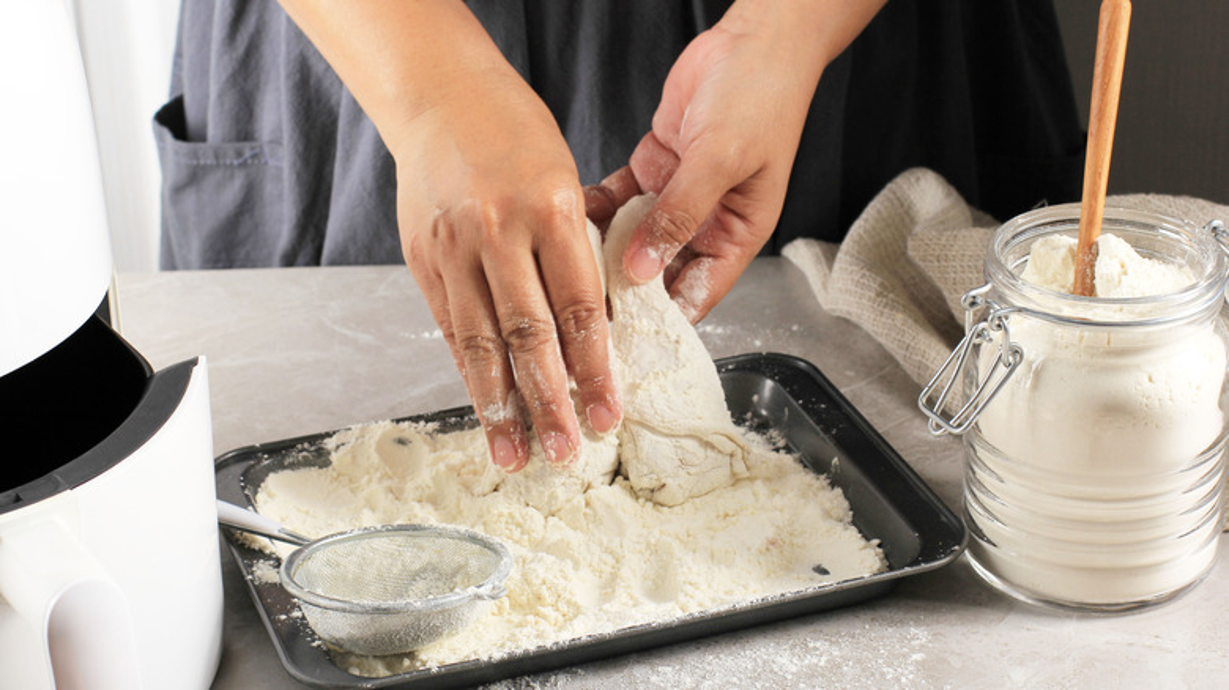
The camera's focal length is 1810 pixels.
How far is the metal sieve rim at pixel (x=410, y=604) from me, looking through this camera?
a) 72.2 cm
b) 28.5 cm
c) 45.4 cm
Answer: a)
Which is nearer to us in this shot, the spot at pixel (x=733, y=152) or the spot at pixel (x=29, y=459)?
a) the spot at pixel (x=29, y=459)
b) the spot at pixel (x=733, y=152)
Answer: a)
Compare the depth of the fine mesh sieve and the spot at pixel (x=884, y=252); which is closer to the camera?
a) the fine mesh sieve
b) the spot at pixel (x=884, y=252)
Answer: a)
At what distance from the camera does the spot at pixel (x=640, y=259) appear?
a) 653.1 cm
b) 169.0 cm
c) 86.0 cm
d) 332.3 cm
Answer: c)
Using depth, how far is the metal sieve rim at pixel (x=410, y=604) from the fine mesh sieve at pixel (x=388, y=580)?
a) 4.5 cm
b) 2.3 cm
Answer: a)
